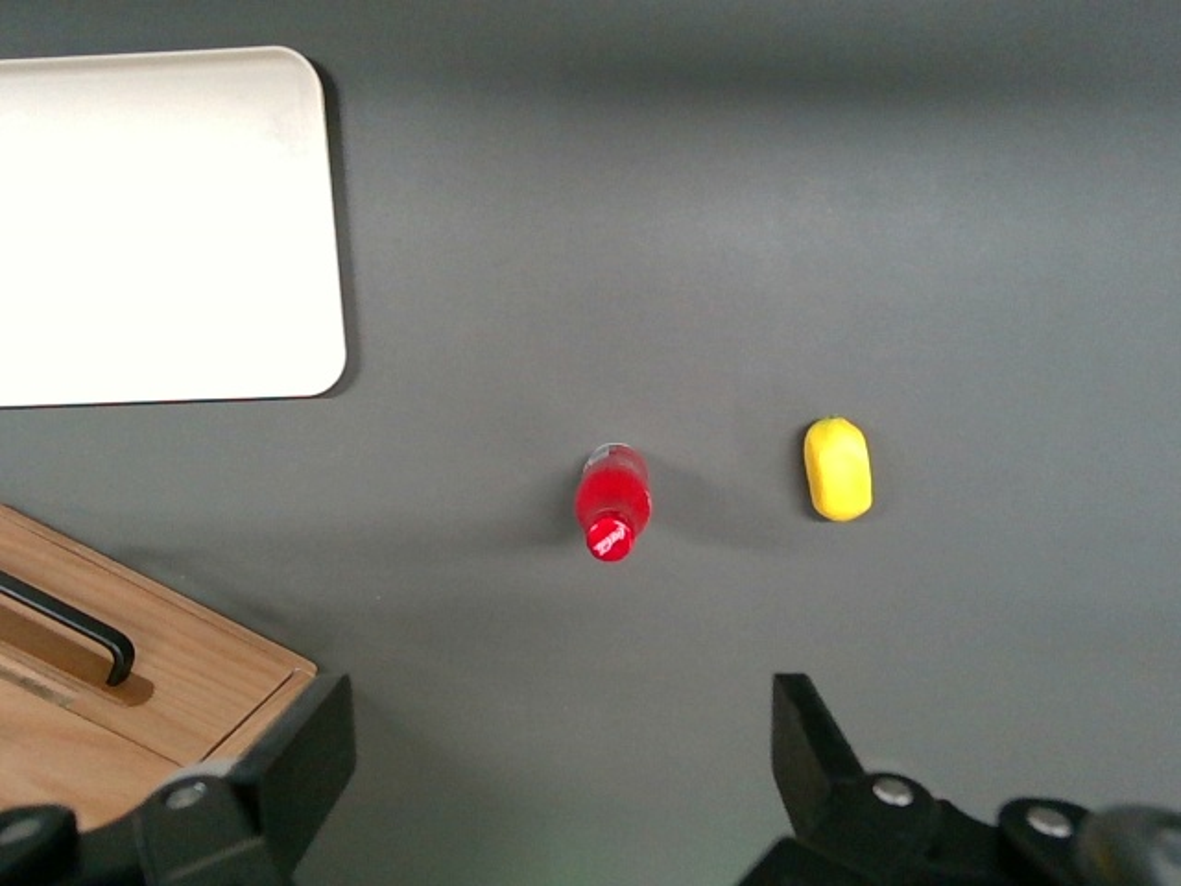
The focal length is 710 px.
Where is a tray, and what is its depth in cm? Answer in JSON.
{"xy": [168, 222], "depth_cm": 56.7}
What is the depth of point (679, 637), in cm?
61.3
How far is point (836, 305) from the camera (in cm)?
56.5
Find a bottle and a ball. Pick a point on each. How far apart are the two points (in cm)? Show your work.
Bottle: pixel (613, 501), depth ≈ 43.6 cm
Ball: pixel (835, 467), depth ≈ 53.9 cm
Difference across the image ≈ 17.1 cm
Depth difference = 53.9 − 43.6 = 10.3 cm
Distance = √(difference across the image² + depth difference²) = √(17.1² + 10.3²) = 20.0 cm
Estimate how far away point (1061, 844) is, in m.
0.086
